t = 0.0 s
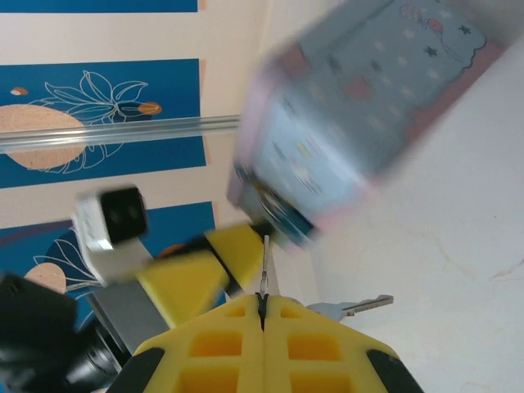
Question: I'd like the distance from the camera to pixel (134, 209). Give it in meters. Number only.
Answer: 0.251

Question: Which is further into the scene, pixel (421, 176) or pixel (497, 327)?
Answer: pixel (421, 176)

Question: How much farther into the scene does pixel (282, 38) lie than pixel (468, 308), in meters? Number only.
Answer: 0.315

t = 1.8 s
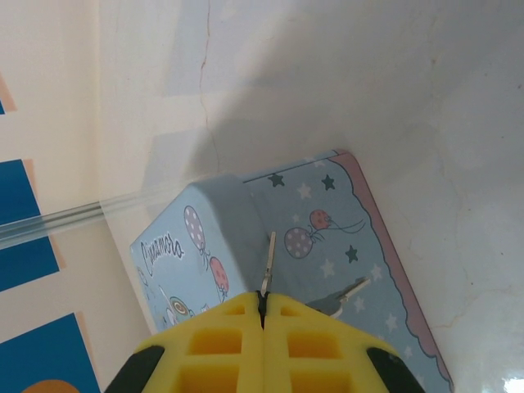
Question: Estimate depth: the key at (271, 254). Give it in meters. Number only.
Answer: 0.111

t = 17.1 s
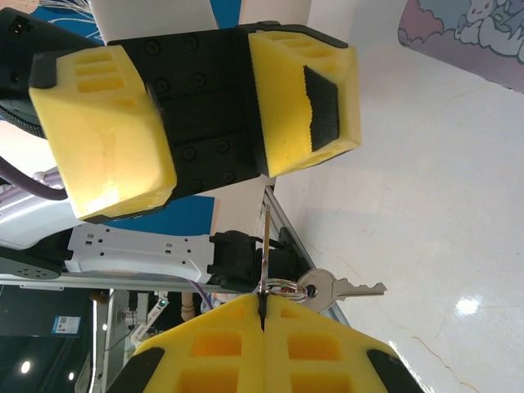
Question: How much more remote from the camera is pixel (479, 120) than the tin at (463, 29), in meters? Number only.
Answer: 0.074

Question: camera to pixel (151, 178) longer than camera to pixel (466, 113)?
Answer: No.

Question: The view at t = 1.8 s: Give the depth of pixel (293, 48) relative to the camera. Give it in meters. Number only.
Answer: 0.158

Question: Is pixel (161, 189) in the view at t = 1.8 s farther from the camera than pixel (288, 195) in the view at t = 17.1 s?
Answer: No.

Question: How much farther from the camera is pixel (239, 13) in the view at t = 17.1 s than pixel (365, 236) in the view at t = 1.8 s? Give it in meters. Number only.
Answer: 0.543

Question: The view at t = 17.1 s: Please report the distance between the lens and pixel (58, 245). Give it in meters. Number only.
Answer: 0.412

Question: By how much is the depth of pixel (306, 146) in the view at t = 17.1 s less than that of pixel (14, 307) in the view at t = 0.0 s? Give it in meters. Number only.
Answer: 0.118

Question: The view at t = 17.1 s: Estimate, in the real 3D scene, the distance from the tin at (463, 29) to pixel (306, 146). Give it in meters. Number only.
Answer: 0.110

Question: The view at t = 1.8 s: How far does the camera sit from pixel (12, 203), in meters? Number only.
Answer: 0.696

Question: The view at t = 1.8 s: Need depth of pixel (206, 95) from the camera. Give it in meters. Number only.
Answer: 0.238

